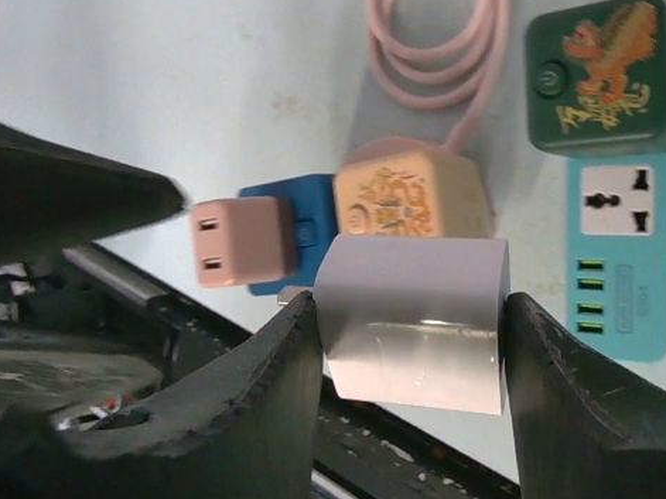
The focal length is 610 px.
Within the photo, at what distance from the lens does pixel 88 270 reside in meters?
0.556

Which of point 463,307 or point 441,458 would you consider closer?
point 463,307

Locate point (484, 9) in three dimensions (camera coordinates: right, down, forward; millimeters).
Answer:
(82, -131, 318)

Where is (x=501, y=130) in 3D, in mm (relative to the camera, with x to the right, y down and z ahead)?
(96, -68, 336)

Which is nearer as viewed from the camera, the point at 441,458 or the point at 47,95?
the point at 441,458

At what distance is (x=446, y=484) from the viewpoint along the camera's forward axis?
1.224 feet

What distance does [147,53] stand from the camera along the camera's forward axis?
0.508 m

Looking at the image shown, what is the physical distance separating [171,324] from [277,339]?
414 mm

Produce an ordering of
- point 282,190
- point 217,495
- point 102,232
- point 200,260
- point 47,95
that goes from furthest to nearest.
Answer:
point 47,95 > point 282,190 > point 200,260 > point 102,232 > point 217,495

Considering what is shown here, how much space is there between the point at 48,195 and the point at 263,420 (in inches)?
5.09

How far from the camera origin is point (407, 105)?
1.207 feet

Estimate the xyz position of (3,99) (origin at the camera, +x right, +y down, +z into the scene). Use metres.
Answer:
(-0.319, -0.147, 0.636)

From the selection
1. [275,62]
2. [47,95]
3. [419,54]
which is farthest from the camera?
[47,95]

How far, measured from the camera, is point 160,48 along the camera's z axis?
49.8 centimetres

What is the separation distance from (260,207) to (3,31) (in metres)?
0.476

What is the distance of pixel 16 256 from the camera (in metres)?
0.207

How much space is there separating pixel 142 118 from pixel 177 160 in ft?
0.179

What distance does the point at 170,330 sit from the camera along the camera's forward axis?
50.6cm

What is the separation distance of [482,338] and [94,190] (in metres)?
0.125

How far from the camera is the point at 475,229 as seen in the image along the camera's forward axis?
297 millimetres

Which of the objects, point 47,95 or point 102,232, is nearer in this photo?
point 102,232

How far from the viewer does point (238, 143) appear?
456 mm

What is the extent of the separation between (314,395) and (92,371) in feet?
0.184
